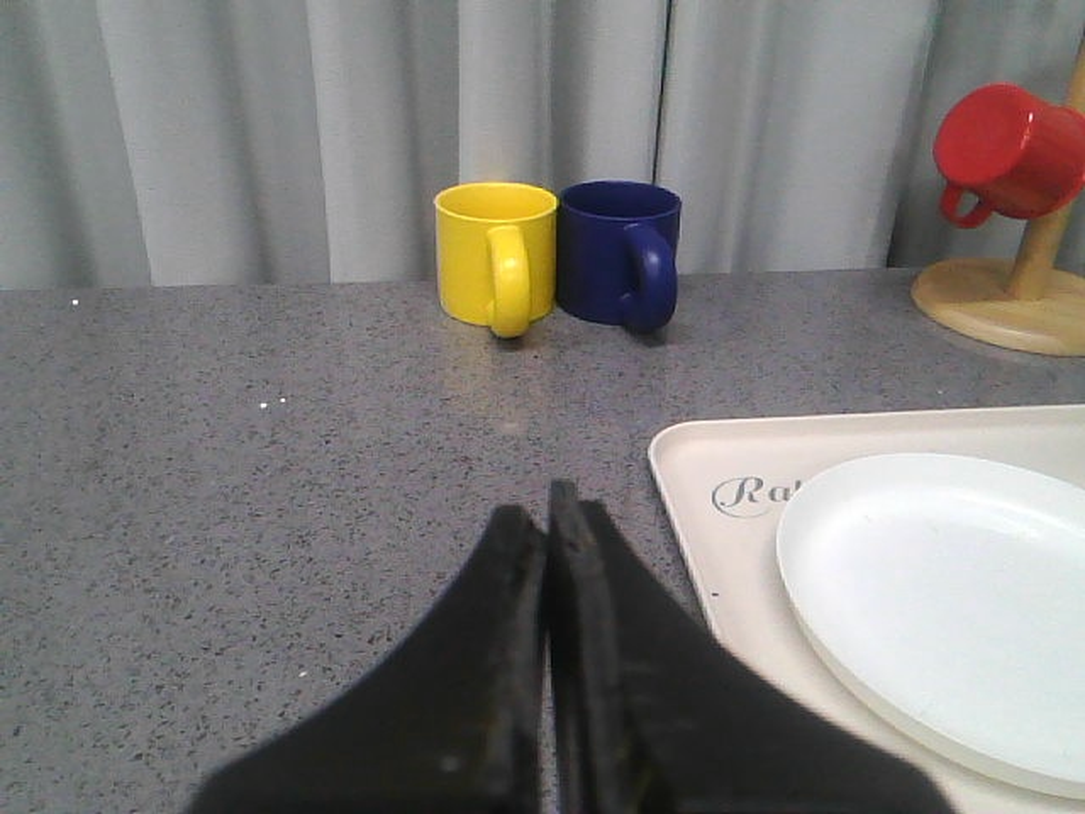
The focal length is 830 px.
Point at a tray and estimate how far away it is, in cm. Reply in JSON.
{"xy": [729, 475], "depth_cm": 44.2}
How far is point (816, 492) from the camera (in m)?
0.40
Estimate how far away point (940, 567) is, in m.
0.38
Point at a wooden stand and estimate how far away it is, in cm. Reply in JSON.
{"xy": [1023, 304], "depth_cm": 61.2}
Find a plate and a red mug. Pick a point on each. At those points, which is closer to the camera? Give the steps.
Plate: pixel (933, 568), depth: about 37.9 cm
Red mug: pixel (1007, 144), depth: about 50.7 cm
Compare the depths: 37.9 < 50.7
Closer: plate
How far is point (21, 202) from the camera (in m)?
0.63
